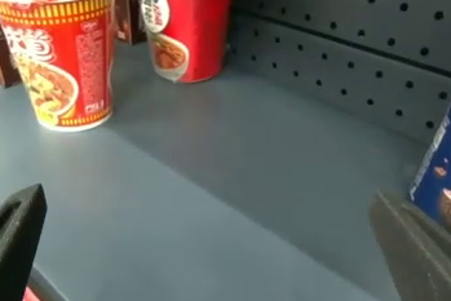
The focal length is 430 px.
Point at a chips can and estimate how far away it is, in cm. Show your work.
Pixel: (184, 5)
Edge pixels: (146, 31), (225, 31)
Apparent size = 225 − 146 = 79 px
Actual size ≈ 7.3 cm
Depth = focal length × actual size / apparent size = 430 × 7.3 / 79 = 39.7 cm
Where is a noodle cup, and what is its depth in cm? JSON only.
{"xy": [54, 13], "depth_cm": 28.7}
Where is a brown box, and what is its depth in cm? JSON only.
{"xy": [128, 18], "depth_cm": 46.6}
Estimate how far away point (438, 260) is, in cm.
9.4
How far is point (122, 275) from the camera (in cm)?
24.6
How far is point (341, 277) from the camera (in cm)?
24.2
